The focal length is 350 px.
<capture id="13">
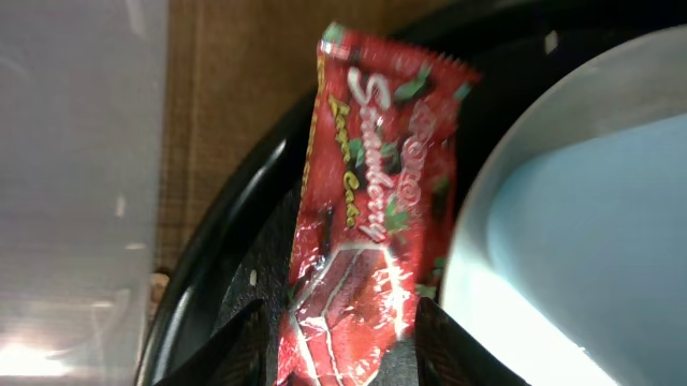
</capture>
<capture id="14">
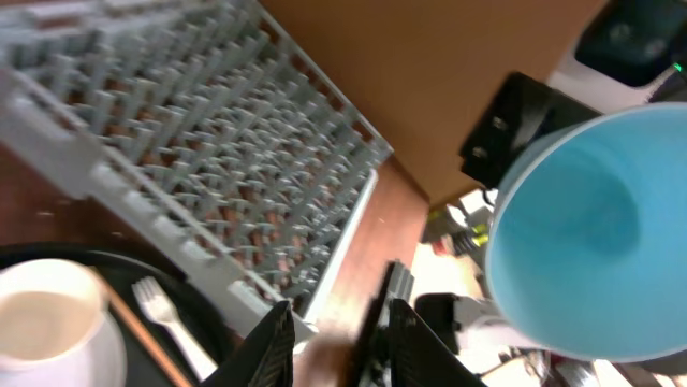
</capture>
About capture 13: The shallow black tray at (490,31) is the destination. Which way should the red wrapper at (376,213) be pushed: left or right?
right
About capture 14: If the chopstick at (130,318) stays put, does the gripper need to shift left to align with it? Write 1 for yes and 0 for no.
1
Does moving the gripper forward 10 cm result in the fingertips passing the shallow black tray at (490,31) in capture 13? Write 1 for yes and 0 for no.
1
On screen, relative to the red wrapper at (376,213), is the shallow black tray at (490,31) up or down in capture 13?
up
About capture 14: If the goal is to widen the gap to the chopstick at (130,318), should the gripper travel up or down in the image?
up
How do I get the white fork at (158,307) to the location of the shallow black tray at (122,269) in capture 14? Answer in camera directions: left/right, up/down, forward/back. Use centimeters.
3.8 to the left / 4.4 up / 0.4 back
